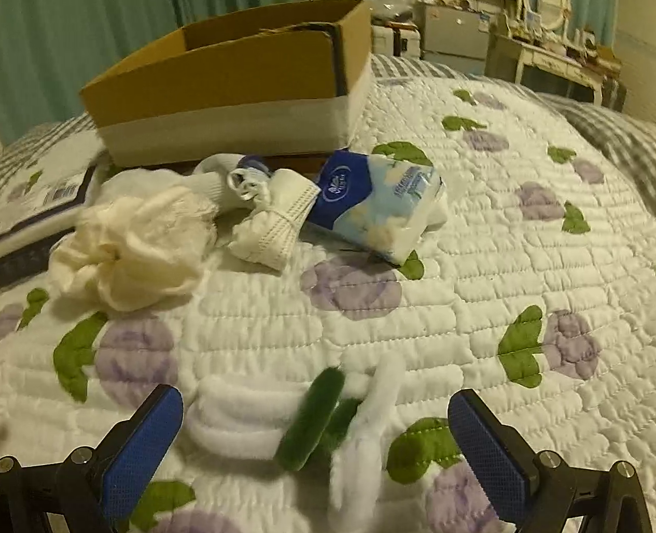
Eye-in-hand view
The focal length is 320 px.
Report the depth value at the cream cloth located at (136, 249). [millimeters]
108
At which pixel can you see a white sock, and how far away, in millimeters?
(245, 415), 97 millimeters
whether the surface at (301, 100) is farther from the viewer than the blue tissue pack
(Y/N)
Y
